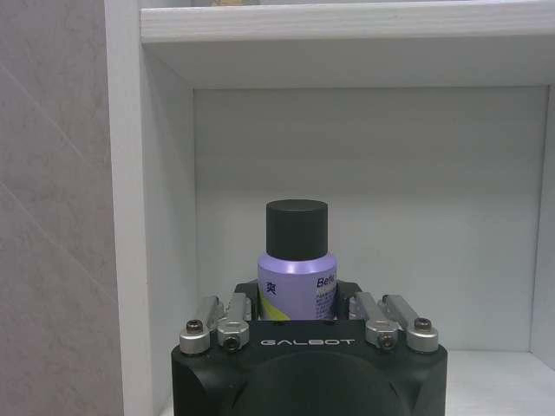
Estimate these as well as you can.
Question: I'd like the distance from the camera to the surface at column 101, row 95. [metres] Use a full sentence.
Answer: The camera sees the surface at column 101, row 95 at a depth of 0.271 metres.

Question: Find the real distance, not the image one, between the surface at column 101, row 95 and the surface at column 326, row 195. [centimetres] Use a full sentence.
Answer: Taking depth into account, the surface at column 101, row 95 and the surface at column 326, row 195 are 19.7 centimetres apart.

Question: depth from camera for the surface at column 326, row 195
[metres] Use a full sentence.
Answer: The surface at column 326, row 195 sits 0.248 metres from the camera.

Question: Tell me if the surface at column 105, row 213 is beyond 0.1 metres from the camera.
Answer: Yes.

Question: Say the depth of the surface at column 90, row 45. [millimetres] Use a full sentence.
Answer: From the viewpoint of this photo, the surface at column 90, row 45 is 265 millimetres away.

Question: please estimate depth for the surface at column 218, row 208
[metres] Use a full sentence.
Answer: The range from the camera to the surface at column 218, row 208 is 0.254 metres.

